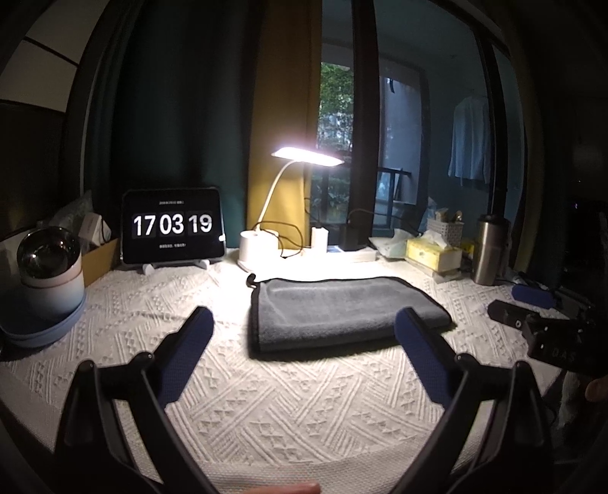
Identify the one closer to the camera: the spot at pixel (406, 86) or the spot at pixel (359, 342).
The spot at pixel (359, 342).
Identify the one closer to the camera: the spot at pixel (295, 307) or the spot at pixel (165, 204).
The spot at pixel (295, 307).
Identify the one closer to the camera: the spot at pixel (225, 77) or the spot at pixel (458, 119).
The spot at pixel (225, 77).
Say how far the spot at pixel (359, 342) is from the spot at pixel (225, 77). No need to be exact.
24 inches.
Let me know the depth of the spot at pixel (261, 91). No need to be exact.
18 inches.
